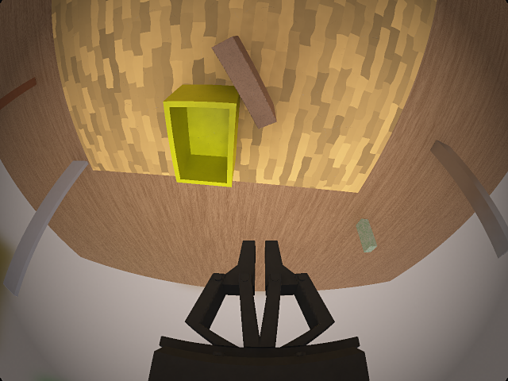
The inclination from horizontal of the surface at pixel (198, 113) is 0°.
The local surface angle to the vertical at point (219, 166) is 0°.
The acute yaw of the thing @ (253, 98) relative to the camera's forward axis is 27°.
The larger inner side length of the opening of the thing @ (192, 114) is 5 inches.
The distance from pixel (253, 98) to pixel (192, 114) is 5 inches.
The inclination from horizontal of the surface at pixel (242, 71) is 0°.
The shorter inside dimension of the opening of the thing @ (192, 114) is 3 inches.
